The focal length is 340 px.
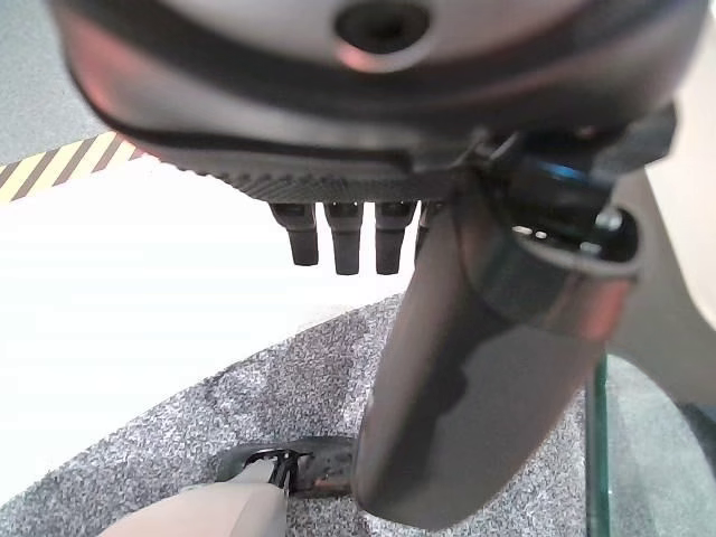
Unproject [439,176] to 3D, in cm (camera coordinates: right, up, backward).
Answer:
(1.2, 2.0, -6.2)

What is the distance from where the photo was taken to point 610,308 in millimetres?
47

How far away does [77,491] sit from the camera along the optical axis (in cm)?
38.6

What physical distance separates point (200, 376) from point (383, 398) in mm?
454

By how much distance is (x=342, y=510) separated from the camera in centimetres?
41.5

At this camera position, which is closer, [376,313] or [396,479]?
[396,479]

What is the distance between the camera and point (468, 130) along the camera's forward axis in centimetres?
5.4

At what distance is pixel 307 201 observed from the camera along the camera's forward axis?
85mm

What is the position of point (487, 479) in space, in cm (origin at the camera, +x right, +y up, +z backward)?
(2.2, -3.8, -6.5)

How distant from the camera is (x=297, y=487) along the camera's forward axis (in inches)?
15.21

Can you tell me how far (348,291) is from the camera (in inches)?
20.07

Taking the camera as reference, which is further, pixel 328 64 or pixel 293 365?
pixel 293 365

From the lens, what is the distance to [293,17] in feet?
0.139

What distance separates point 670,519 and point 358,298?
53.5 cm

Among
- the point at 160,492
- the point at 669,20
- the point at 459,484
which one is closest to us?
the point at 669,20

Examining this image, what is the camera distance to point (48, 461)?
15.43 inches

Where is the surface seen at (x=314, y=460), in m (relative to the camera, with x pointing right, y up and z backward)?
(-0.070, -0.210, -0.400)

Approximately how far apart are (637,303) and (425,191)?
7.37 inches

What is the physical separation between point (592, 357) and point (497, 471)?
30mm

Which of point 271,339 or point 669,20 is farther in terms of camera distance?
point 271,339

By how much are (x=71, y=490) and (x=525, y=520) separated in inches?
22.15

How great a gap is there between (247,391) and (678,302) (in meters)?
0.442

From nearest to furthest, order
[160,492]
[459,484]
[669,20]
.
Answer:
[669,20]
[459,484]
[160,492]
